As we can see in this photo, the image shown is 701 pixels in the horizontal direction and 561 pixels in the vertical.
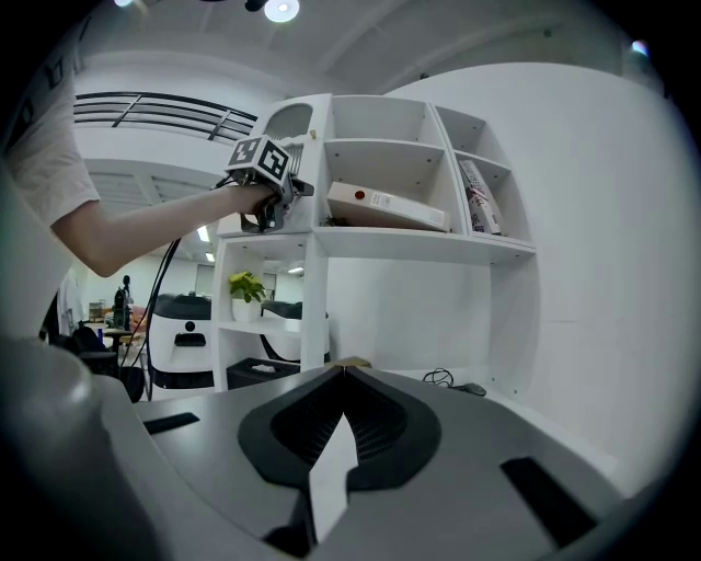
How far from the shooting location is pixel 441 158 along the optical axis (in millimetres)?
419

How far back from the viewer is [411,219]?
377mm

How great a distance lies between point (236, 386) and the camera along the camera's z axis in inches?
15.32

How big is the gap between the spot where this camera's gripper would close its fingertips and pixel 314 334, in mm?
347

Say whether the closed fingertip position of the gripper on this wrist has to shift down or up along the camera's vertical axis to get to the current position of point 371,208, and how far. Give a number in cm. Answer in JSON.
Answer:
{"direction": "up", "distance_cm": 24.4}

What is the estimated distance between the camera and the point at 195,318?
2.215ft

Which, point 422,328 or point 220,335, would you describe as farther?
point 422,328

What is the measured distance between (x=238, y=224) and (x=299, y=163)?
246 mm

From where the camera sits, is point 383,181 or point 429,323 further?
point 429,323

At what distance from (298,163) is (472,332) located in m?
0.91

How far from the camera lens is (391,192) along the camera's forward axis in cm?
63.2

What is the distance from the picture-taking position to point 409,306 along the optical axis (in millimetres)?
865

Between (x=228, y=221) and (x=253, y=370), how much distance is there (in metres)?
0.44

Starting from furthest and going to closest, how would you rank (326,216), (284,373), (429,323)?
1. (429,323)
2. (326,216)
3. (284,373)

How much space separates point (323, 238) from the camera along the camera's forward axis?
42.3cm

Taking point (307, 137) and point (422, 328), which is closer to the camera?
point (307, 137)

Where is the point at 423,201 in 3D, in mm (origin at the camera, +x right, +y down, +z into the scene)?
(314, -348, 598)

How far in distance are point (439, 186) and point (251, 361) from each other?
0.86 m

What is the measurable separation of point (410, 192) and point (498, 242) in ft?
1.34

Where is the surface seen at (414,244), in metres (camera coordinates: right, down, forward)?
(0.189, -0.115, 0.433)

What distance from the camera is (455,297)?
0.69m

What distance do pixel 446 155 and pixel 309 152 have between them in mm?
422

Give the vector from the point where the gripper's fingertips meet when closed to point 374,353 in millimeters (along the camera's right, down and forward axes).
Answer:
(186, 381, 915)

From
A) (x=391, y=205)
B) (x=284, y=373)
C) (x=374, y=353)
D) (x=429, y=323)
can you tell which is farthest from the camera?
(x=374, y=353)

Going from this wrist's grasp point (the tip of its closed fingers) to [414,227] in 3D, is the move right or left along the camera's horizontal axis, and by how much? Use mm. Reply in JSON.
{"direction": "right", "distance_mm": 183}

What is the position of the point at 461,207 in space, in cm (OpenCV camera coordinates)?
(31.3, -21.3, 37.2)

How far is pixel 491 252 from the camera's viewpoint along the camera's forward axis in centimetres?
42.0
